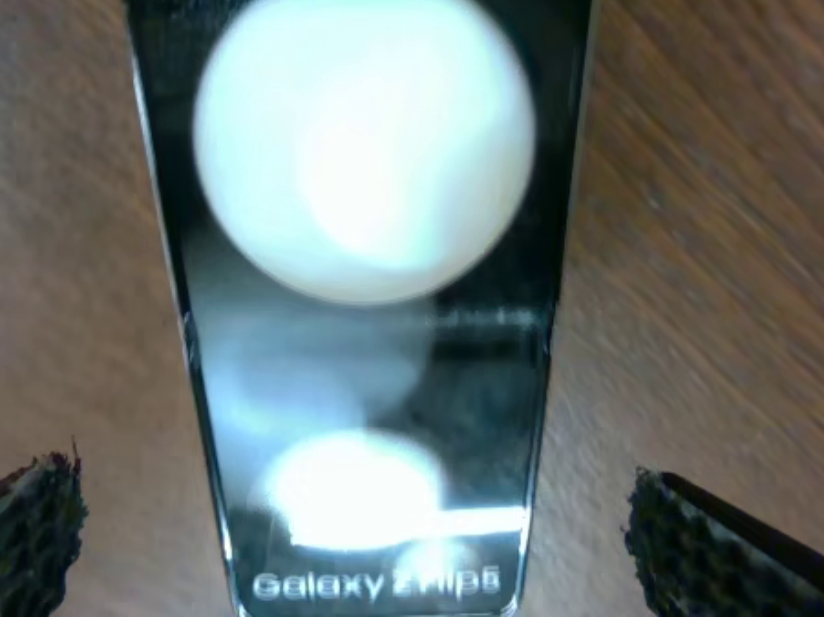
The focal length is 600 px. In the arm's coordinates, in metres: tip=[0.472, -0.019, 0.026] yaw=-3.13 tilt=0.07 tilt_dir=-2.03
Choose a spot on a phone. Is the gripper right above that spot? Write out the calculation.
Phone: at (359, 327)
Where the gripper would land: (360, 402)
Offset right in the image ≈ -0.001 m
Offset up in the image ≈ 0.017 m
Image right, in the arm's axes = (cos(yaw), sin(yaw)) = (cos(-3.13), sin(-3.13)) = (-1.000, -0.012)
Image up, in the arm's axes = (-sin(yaw), cos(yaw)) = (0.012, -1.000)
Move = offset right × image right + offset up × image up = -0.001 × (-1.000, -0.012) + 0.017 × (0.012, -1.000) = (0.001, -0.017) m
Goal = tip + move = (0.472, -0.019) + (0.001, -0.017) = (0.473, -0.036) m
Distance to move = √(0.001² + (-0.017)²) = 0.017 m
Lined up (within 0.02 m)? 0.017 < 0.02, so yes
